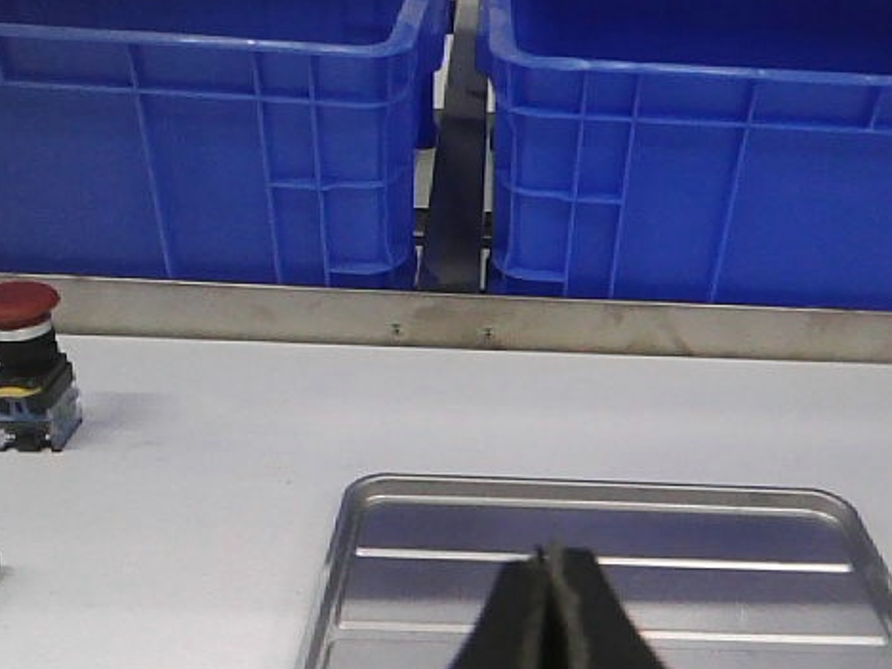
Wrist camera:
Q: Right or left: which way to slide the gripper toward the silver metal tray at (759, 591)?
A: right
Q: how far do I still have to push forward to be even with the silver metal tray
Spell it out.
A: twenty-four centimetres
